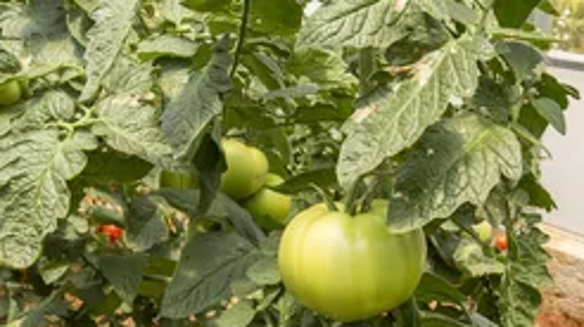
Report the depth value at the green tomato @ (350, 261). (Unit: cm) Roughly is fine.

The photo places the green tomato @ (350, 261) at a depth of 54 centimeters.

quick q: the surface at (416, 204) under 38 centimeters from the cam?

No

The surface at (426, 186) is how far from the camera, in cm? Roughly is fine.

The surface at (426, 186) is at a depth of 54 centimeters.

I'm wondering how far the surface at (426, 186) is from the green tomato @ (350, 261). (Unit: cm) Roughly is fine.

Going straight from the green tomato @ (350, 261) to the surface at (426, 186) covers 6 centimeters.

